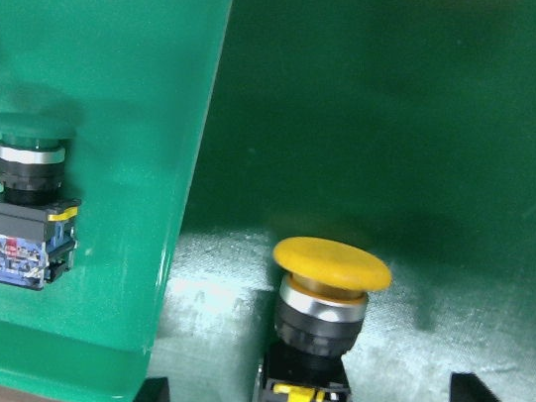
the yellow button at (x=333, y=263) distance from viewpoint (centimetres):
15
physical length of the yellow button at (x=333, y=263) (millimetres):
40
